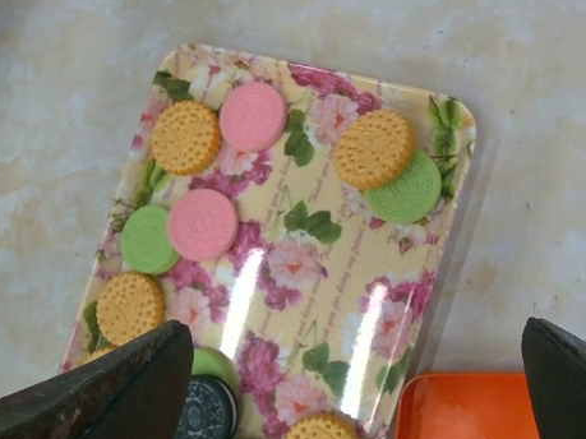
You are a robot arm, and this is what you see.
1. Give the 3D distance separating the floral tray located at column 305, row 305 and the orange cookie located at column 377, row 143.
10 centimeters
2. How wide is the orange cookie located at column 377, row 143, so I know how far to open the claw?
5 centimeters
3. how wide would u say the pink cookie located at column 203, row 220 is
4 centimeters
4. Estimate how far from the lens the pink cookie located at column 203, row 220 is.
34 centimeters
